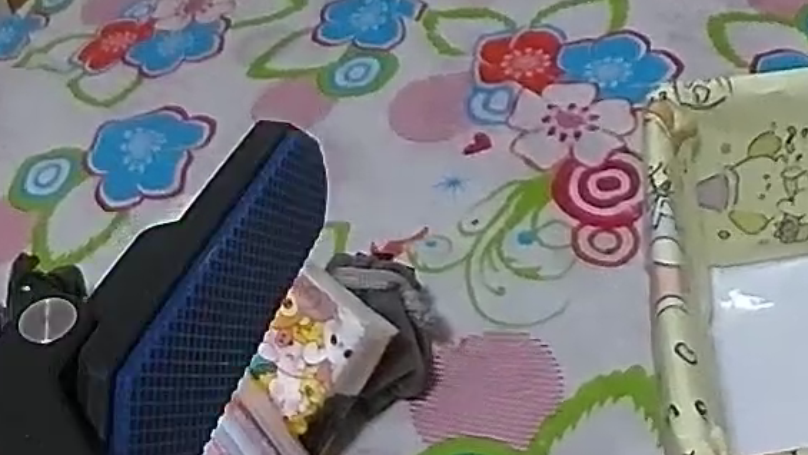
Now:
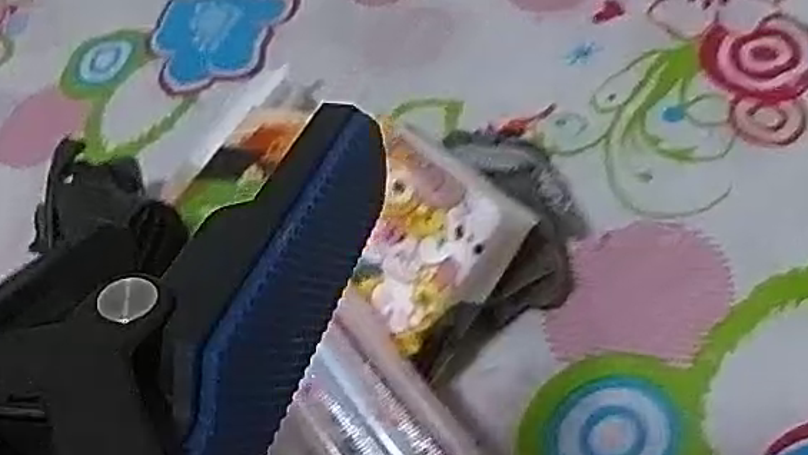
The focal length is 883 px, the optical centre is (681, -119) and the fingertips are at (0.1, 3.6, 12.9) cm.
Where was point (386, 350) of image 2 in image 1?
[279, 430]
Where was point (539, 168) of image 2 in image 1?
[404, 286]
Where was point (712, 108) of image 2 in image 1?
[559, 232]
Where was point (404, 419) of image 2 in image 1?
out of view
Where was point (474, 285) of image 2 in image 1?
[346, 382]
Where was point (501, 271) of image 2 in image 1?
[368, 371]
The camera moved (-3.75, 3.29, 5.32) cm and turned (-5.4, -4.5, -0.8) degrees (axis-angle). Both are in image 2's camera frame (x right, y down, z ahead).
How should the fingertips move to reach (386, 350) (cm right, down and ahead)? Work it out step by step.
Same point in image 1: (279, 430)
Lens distortion: too large to triangulate
Estimated depth ≈ 18.3 cm
Right of the camera ≈ -7.1 cm
Down from the camera ≈ 11.3 cm
From the fingertips = (right, down, depth) - fingertips = (-7.1, 11.3, 18.3) - (0.1, 3.6, 12.9) = (-7.2, 7.7, 5.4) cm
Between the fingers? no
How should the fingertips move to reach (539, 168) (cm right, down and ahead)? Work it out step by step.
Same point in image 1: (404, 286)
Lens distortion: too large to triangulate
Estimated depth ≈ 25.5 cm
Right of the camera ≈ -4.3 cm
Down from the camera ≈ 8.7 cm
From the fingertips = (right, down, depth) - fingertips = (-4.3, 8.7, 25.5) - (0.1, 3.6, 12.9) = (-4.4, 5.1, 12.6) cm
Between the fingers? no
